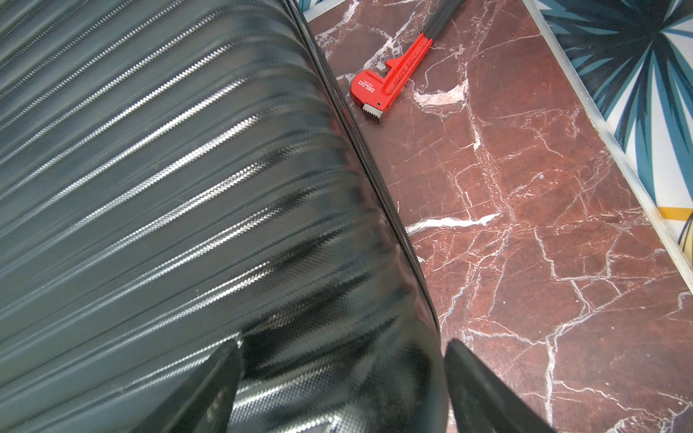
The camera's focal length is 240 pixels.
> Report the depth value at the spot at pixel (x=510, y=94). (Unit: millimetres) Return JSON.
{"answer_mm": 292}
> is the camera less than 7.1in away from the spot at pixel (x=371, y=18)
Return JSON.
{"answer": false}
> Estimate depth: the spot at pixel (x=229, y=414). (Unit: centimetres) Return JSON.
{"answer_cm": 8.7}
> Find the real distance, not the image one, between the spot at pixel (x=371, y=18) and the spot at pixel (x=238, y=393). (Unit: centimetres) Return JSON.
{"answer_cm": 42.0}
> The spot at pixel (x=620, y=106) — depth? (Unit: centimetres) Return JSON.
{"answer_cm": 28.3}
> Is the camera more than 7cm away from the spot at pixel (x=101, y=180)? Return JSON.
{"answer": true}
